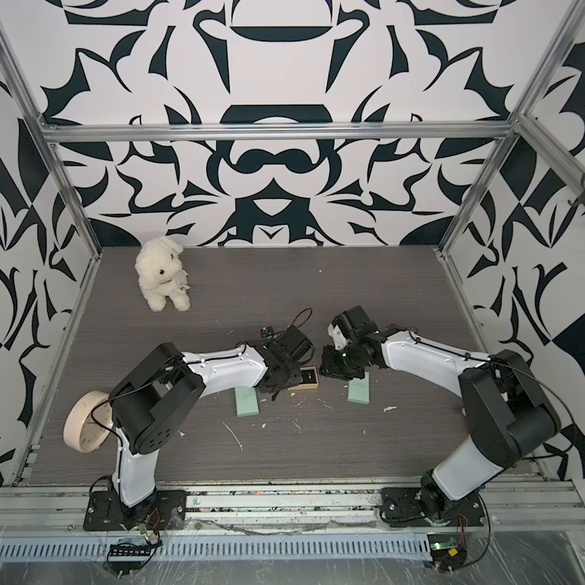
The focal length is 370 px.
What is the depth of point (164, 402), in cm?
48.9
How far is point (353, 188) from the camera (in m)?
1.103
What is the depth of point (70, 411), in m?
0.763
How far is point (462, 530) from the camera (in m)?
0.725
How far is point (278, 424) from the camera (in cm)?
87.3
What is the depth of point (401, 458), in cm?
82.7
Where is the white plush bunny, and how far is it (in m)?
(161, 276), 0.945 m
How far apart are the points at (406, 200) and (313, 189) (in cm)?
29.1
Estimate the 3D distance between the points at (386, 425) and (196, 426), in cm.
45.2
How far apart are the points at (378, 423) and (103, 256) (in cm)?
97.4
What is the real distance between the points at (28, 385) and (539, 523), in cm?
117.2
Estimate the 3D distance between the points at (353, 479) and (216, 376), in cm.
48.0
